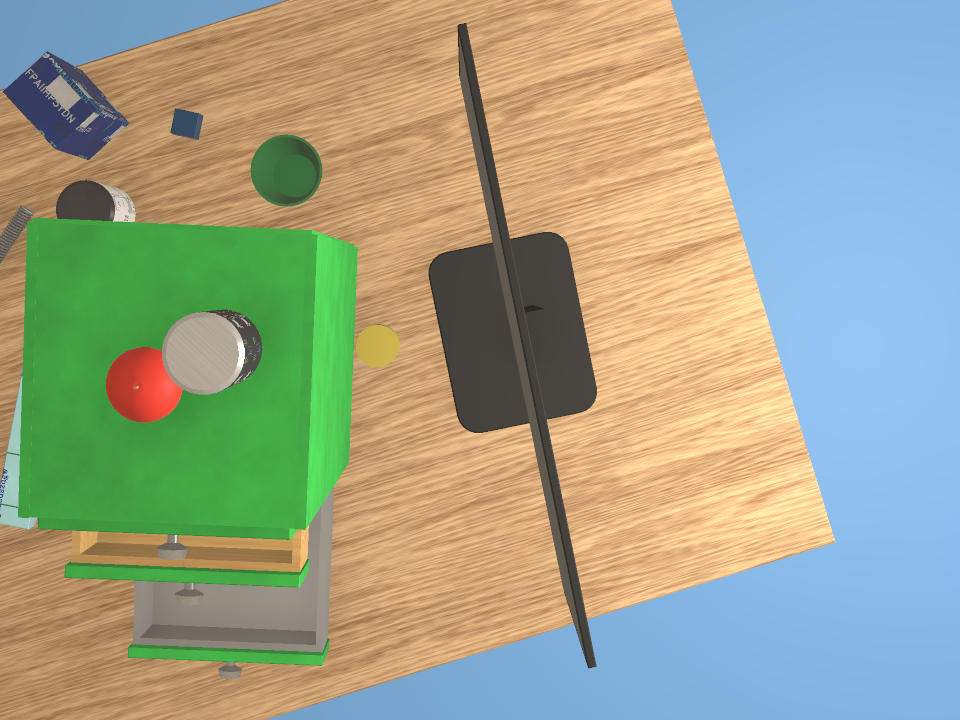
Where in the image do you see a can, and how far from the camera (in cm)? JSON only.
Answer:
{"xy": [94, 203], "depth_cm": 183.3}

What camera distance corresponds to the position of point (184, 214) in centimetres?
195.6

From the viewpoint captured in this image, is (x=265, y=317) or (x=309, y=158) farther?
(x=309, y=158)

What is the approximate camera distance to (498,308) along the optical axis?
195.4 cm

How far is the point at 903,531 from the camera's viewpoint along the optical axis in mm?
2800

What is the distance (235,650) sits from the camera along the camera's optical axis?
1.89 m

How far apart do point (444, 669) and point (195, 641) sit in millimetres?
971

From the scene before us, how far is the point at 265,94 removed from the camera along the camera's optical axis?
1.95 m

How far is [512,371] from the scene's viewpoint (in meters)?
1.96

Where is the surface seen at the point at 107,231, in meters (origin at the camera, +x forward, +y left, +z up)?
(1.423, 0.322, 0.111)

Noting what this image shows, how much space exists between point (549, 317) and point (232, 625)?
1.734 ft

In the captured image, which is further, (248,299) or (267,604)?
(267,604)

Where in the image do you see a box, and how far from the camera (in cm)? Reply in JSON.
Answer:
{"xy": [66, 107], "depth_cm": 178.7}

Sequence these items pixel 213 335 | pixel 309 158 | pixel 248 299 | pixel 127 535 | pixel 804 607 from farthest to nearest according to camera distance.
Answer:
pixel 804 607
pixel 309 158
pixel 127 535
pixel 248 299
pixel 213 335

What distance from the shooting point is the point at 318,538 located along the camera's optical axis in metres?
1.96

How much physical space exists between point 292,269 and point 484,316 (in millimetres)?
556

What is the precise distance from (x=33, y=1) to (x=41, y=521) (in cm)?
153.9

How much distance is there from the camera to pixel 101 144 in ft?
6.34

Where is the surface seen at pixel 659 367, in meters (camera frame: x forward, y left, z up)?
(1.969, -0.215, -0.009)
